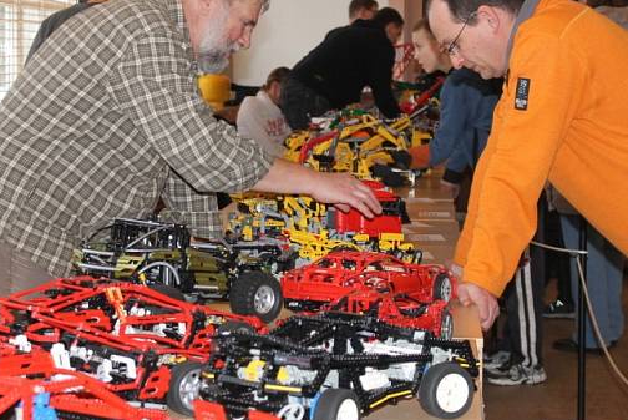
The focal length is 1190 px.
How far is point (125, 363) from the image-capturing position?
2.09m

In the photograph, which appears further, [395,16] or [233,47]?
[395,16]

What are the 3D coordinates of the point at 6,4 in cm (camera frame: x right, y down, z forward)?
(-162, -108, 621)

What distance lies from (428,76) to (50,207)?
690 centimetres

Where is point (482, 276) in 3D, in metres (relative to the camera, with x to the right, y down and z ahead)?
(0.36, 0.14, 2.53)

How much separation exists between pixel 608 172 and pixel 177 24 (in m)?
1.17

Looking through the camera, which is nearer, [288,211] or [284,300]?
[284,300]

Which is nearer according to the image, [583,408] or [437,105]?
[583,408]

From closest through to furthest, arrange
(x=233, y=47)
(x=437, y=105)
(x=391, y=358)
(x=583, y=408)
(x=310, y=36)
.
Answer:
(x=391, y=358), (x=233, y=47), (x=583, y=408), (x=437, y=105), (x=310, y=36)

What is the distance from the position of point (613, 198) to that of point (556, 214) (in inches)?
179

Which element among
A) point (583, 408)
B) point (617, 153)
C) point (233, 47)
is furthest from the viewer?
point (583, 408)

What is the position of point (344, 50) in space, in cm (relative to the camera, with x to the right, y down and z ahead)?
(20, -103, 769)

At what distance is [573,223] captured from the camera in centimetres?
598

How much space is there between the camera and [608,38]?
2.54 m

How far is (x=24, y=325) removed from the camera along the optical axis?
90.1 inches

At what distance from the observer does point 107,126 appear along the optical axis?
9.93ft

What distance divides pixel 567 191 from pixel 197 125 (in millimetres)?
894

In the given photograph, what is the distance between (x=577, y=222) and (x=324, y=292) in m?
3.22

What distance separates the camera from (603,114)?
2577 mm

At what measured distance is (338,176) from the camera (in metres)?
3.10

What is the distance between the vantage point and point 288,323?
243cm

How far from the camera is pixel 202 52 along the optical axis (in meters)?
3.17

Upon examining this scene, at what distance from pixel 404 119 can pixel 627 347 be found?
177cm
